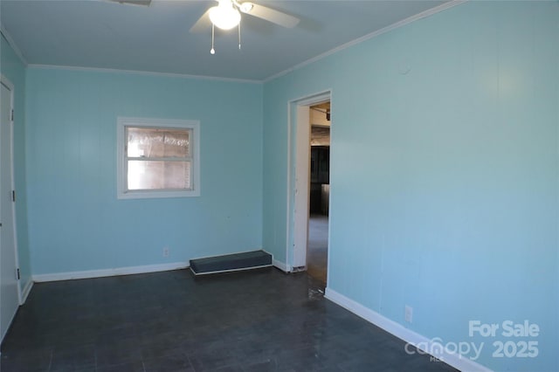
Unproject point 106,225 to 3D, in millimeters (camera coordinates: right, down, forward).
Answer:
(-2100, 484, 4473)

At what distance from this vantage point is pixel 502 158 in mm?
2236

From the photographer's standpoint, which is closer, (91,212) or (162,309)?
(162,309)

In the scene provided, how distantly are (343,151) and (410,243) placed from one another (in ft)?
3.67

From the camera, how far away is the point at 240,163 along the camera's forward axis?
16.8ft

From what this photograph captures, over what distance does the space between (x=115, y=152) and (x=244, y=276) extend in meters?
2.18

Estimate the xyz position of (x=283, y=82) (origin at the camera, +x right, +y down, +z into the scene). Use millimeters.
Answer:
(50, -1306, 4637)

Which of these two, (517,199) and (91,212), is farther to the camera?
(91,212)

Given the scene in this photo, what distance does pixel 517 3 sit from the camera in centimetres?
215

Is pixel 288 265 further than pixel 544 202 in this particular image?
Yes

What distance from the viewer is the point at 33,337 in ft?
9.43

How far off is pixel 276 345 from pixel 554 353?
69.2 inches

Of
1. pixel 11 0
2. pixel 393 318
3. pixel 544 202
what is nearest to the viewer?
pixel 544 202

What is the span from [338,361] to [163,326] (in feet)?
4.92

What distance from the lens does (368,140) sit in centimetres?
327

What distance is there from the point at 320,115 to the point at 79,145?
4.18 meters

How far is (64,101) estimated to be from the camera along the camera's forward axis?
423 cm

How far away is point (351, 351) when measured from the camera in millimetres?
2732

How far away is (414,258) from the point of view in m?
2.84

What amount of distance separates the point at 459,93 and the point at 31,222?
14.7 feet

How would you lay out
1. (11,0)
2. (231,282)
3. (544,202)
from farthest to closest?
(231,282) > (11,0) > (544,202)

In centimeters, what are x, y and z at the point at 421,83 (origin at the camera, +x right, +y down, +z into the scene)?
(107, -77, 276)

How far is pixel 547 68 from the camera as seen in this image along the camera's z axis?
6.64 ft
